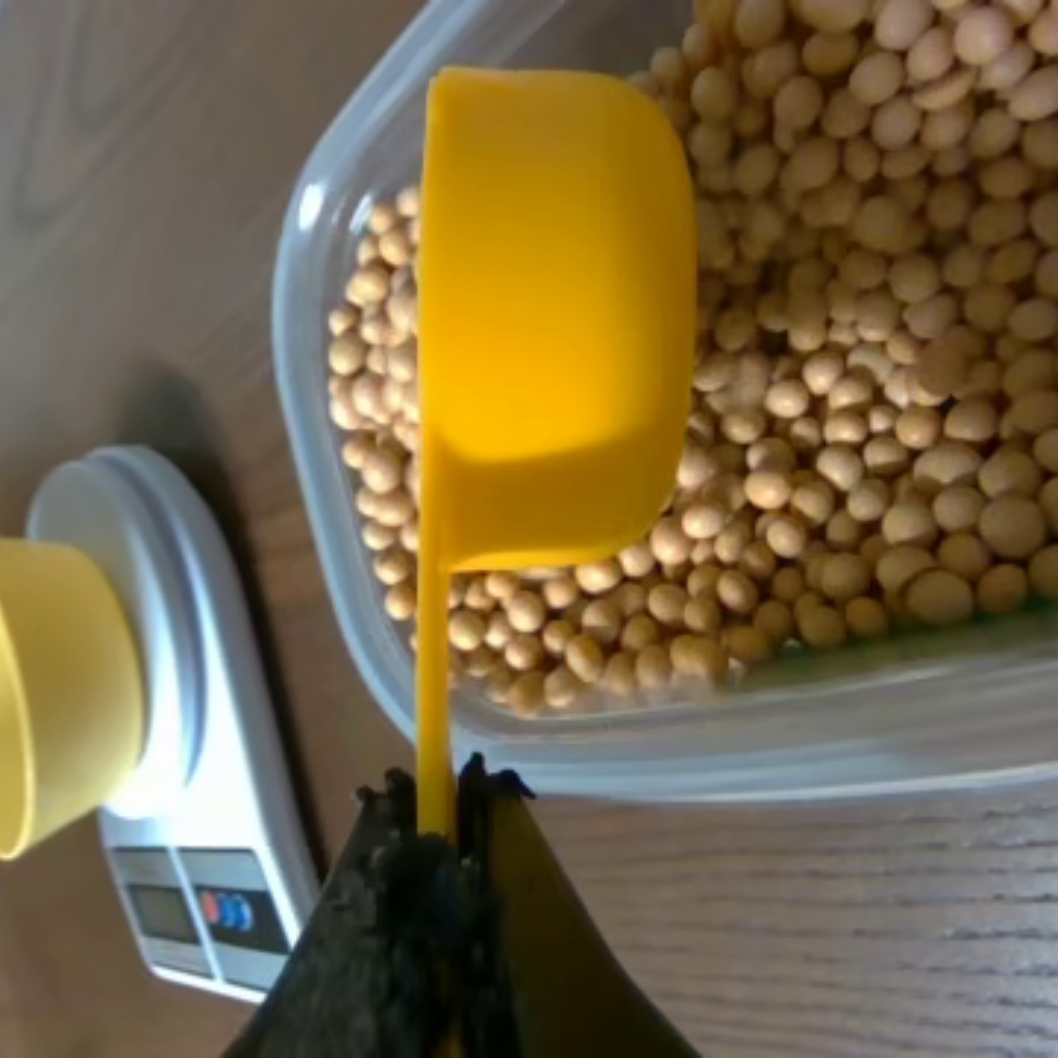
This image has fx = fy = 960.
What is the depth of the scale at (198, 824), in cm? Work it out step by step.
True size ≈ 21.5 cm
Opposite edges: (102, 450), (244, 999)
Size in pixels = √((244 - 102)² + (999 - 450)²) = 567 px
Depth = focal length · true size / size in pixels = 960 · 21.5 / 567 = 36.4 cm
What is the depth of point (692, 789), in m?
0.13
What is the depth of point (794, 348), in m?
0.14
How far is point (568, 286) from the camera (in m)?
0.10
